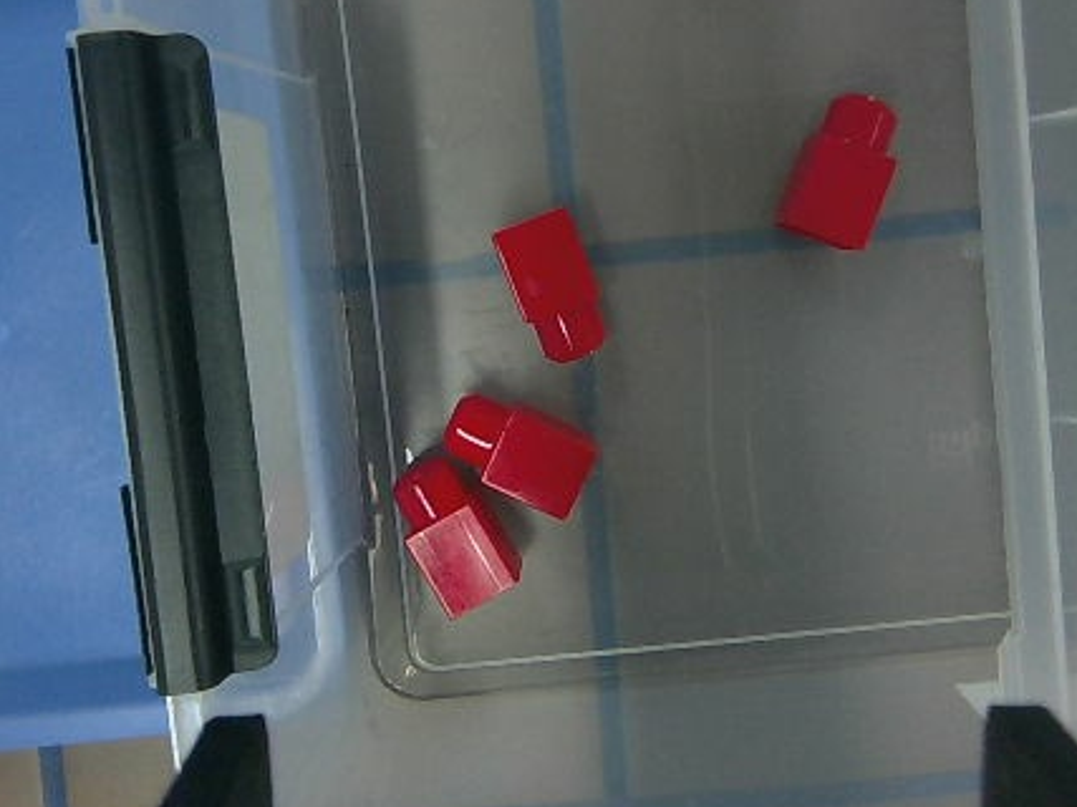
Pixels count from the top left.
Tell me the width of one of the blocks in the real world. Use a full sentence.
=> Edge to edge, the blocks span 0.033 meters.
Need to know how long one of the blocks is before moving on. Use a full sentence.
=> The length of one of the blocks is about 0.058 meters.
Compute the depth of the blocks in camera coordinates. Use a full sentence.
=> Along the camera's viewing axis, the blocks are 0.443 meters out.
